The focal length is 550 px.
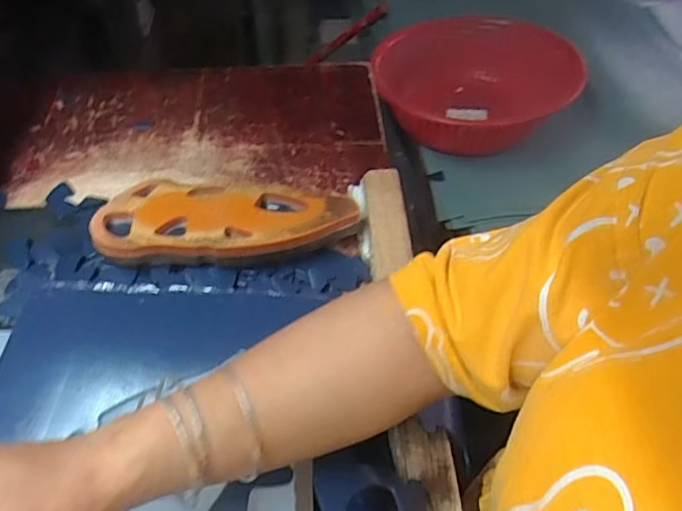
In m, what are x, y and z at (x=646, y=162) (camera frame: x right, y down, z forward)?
(0.133, -0.041, 0.254)

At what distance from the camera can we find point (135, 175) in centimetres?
58.0

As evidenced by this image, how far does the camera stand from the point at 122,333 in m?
0.40

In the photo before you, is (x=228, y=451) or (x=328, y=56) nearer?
(x=228, y=451)

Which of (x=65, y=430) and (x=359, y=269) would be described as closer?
(x=65, y=430)

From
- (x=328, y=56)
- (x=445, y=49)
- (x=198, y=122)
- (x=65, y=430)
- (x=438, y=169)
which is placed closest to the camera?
(x=65, y=430)

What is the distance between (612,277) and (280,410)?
0.16m

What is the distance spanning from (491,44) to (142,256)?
880mm

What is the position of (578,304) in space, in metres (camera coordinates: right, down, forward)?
(0.104, 0.022, 0.251)

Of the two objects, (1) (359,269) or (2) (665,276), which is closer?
(2) (665,276)

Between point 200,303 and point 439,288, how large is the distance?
203 millimetres

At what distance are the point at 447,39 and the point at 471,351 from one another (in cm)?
93.7

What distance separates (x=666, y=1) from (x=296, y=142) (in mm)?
1530

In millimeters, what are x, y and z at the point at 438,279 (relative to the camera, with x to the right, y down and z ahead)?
(52, 13, 306)

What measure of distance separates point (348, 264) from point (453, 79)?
73.8 cm

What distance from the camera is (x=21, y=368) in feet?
1.21

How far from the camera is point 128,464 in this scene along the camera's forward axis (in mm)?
230

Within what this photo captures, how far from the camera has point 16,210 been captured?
0.54 meters

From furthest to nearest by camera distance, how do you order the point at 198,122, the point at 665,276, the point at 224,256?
the point at 198,122 → the point at 224,256 → the point at 665,276

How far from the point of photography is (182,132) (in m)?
0.63

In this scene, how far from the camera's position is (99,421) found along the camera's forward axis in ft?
1.16

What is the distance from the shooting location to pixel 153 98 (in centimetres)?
67.3

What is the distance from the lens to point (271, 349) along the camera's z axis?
28.8cm
